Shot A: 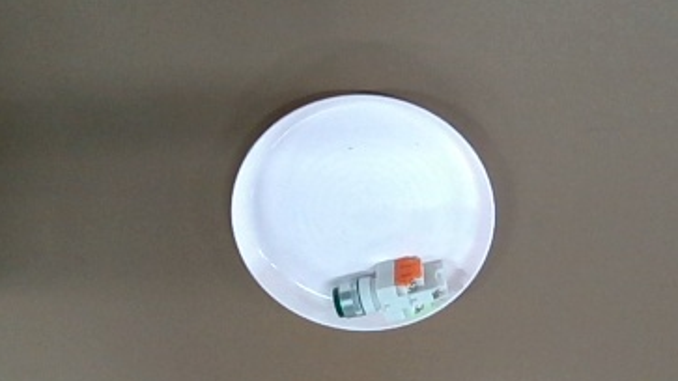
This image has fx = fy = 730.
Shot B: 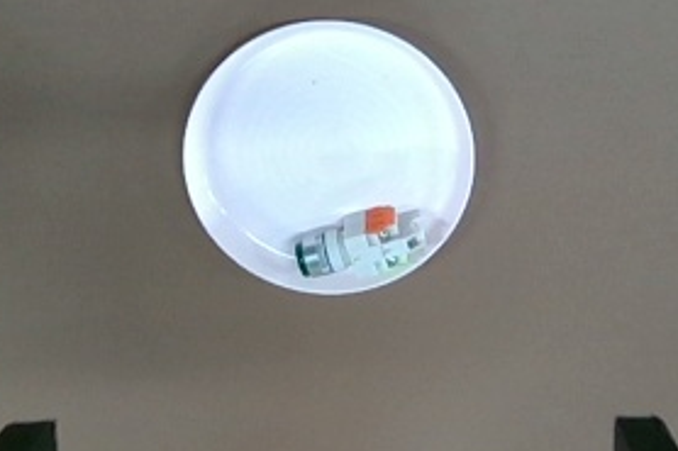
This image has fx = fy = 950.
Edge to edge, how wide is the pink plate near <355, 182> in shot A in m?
0.186 m
